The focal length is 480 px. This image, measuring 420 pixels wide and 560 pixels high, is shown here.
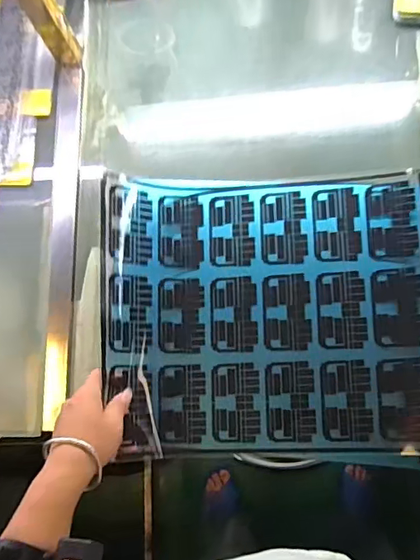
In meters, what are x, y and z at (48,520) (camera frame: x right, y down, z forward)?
(-0.144, 0.215, 0.409)

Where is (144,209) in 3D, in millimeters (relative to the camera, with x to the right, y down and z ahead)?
(-78, -82, 592)

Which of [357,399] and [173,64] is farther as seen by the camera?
[173,64]

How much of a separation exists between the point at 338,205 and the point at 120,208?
26.2 centimetres

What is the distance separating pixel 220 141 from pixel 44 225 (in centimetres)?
24.9

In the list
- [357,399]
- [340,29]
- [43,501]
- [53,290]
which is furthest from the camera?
[340,29]

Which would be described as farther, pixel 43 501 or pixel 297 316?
pixel 297 316

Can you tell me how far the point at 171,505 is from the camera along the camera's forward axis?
46.07 inches

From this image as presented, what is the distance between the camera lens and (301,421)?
53.2 cm

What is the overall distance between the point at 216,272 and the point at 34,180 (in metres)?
0.272

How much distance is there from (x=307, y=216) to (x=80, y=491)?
396mm

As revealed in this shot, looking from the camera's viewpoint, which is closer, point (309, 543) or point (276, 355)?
point (276, 355)

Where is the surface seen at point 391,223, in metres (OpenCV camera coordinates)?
(0.216, -0.064, 0.571)

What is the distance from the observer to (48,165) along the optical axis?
0.653m

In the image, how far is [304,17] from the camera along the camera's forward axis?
75.2 cm

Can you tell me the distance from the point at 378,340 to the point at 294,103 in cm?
31.9

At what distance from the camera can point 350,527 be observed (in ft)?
3.754

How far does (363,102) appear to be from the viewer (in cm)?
62.6

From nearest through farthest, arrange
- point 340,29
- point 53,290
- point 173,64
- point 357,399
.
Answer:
point 357,399 → point 53,290 → point 173,64 → point 340,29

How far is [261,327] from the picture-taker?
56.4cm

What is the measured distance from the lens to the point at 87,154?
654mm

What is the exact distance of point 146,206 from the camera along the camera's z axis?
593mm

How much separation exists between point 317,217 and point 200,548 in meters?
0.937
